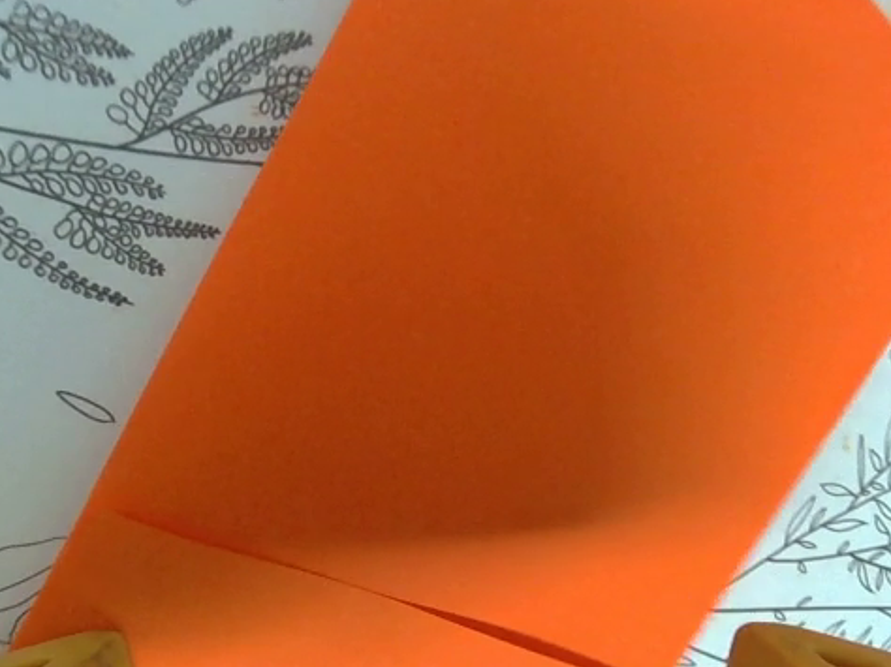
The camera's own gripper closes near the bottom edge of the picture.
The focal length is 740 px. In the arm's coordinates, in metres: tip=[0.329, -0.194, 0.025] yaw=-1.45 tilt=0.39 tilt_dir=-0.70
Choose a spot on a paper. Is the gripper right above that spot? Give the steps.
Paper: at (534, 314)
Where the gripper would land: (400, 616)
Offset right in the image ≈ 0.019 m
Offset up in the image ≈ 0.043 m
Image right, in the arm's axes = (cos(yaw), sin(yaw)) = (cos(-1.45), sin(-1.45)) = (0.121, -0.993)
Image up, in the arm's axes = (-sin(yaw), cos(yaw)) = (0.993, 0.121)
Move = offset right × image right + offset up × image up = 0.019 × (0.121, -0.993) + 0.043 × (0.993, 0.121) = (0.045, -0.014) m
Target = tip + move = (0.329, -0.194) + (0.045, -0.014) = (0.374, -0.208) m
Distance to move = √(0.045² + (-0.014)²) = 0.047 m
Lined up (within 0.02 m)? 0.047 ≥ 0.02, so no
